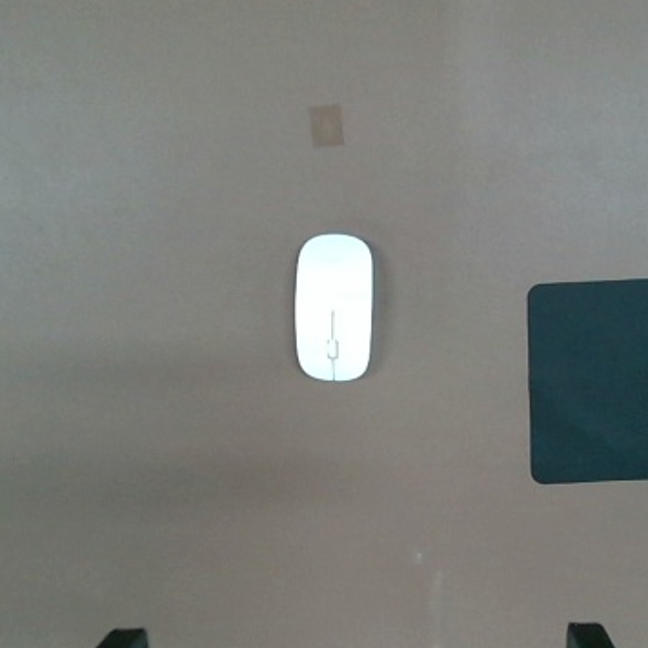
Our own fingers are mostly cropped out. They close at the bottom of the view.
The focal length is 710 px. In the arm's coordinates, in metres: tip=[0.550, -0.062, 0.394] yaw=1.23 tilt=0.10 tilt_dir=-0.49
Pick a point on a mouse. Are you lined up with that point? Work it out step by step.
Mouse: pixel (334, 308)
Where the gripper would land: (400, 354)
Error right in the picture ≈ -0.050 m
Error up in the picture ≈ 0.040 m
Picture right, in the arm's axes = (cos(yaw), sin(yaw)) = (cos(1.23), sin(1.23)) = (0.334, 0.942)
Picture up, in the arm's axes = (-sin(yaw), cos(yaw)) = (-0.942, 0.334)
Move = error right * picture right + error up * picture up = -0.050 * (0.334, 0.942) + 0.040 * (-0.942, 0.334) = (-0.054, -0.034) m
New position = tip + move = (0.550, -0.062) + (-0.054, -0.034) = (0.496, -0.096) m
Length of the move = sqrt((-0.054)^2 + (-0.034)^2) = 0.064 m
Lined up (within 0.02 m)? 0.064 >= 0.02, so no
